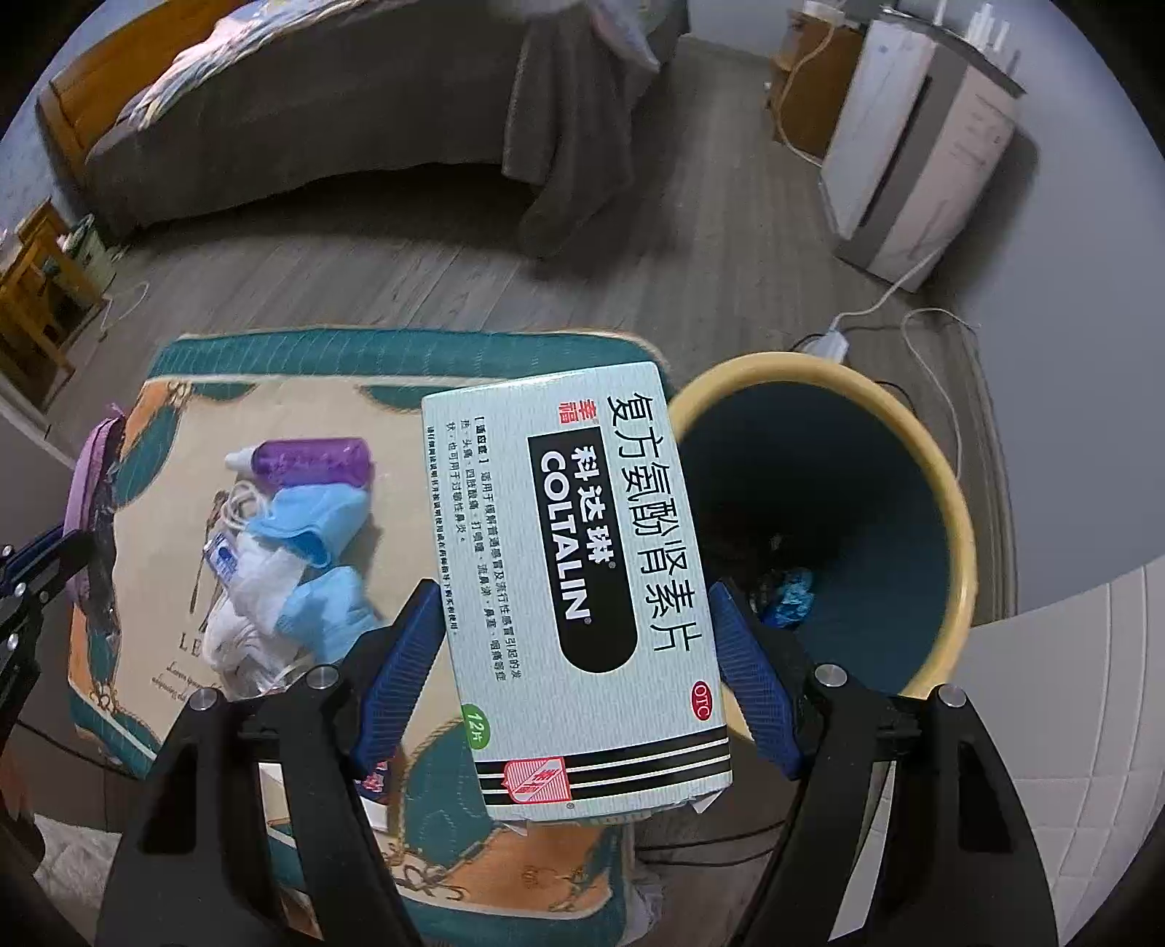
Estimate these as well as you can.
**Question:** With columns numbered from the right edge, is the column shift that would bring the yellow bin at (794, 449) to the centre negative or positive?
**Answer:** positive

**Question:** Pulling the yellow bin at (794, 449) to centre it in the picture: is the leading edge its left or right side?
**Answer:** left

